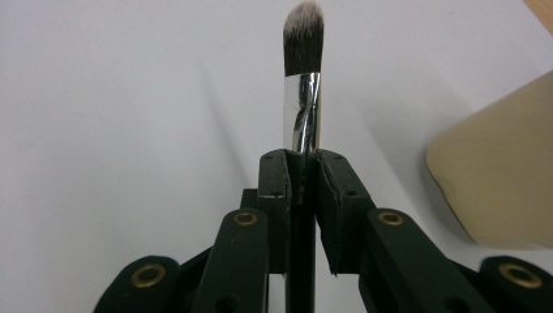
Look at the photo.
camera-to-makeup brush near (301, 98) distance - 77 mm
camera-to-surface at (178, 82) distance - 184 mm
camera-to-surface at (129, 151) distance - 164 mm
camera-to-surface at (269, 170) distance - 82 mm
